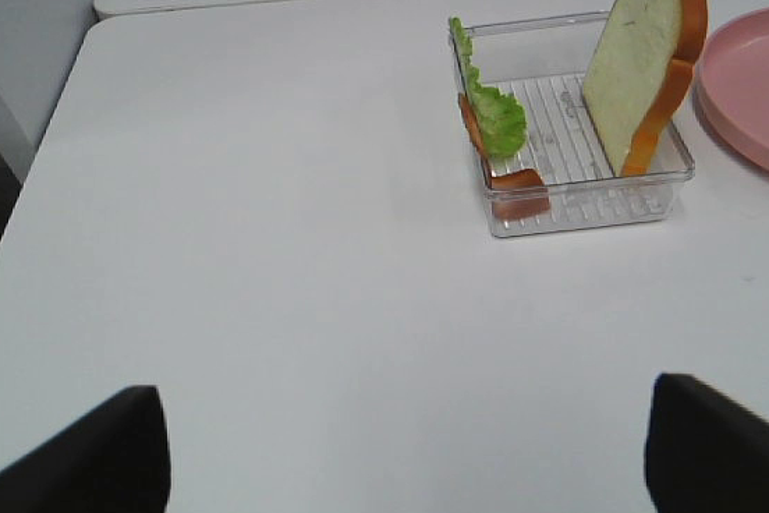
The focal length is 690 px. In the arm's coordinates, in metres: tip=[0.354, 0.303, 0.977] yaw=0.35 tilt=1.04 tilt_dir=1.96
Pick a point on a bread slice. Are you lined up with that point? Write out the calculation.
Bread slice: at (638, 75)
Spot straight below the gripper: below the picture
Gap right in the picture ≈ 0.150 m
Gap up in the picture ≈ 0.324 m
Picture right, in the arm's axes = (cos(yaw), sin(yaw)) = (cos(0.35), sin(0.35)) = (0.939, 0.343)
Picture up, in the arm's axes = (-sin(yaw), cos(yaw)) = (-0.343, 0.939)
Move = gap right × picture right + gap up × picture up = 0.150 × (0.939, 0.343) + 0.324 × (-0.343, 0.939) = (0.030, 0.356) m
New position = tip + move = (0.354, 0.303) + (0.030, 0.356) = (0.384, 0.659) m
Length of the move = √(0.030² + 0.356²) = 0.357 m
Lined up (within 0.02 m)? 0.357 ≥ 0.02, so no
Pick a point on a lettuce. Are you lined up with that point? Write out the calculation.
Lettuce: at (499, 113)
Spot straight below the gripper: below the picture
Gap right in the picture ≈ 0.061 m
Gap up in the picture ≈ 0.330 m
Picture right, in the arm's axes = (cos(yaw), sin(yaw)) = (cos(0.35), sin(0.35)) = (0.939, 0.343)
Picture up, in the arm's axes = (-sin(yaw), cos(yaw)) = (-0.343, 0.939)
Move = gap right × picture right + gap up × picture up = 0.061 × (0.939, 0.343) + 0.330 × (-0.343, 0.939) = (-0.056, 0.331) m
New position = tip + move = (0.354, 0.303) + (-0.056, 0.331) = (0.298, 0.634) m
Length of the move = √((-0.056)² + 0.331²) = 0.336 m
Lined up (within 0.02 m)? 0.336 ≥ 0.02, so no
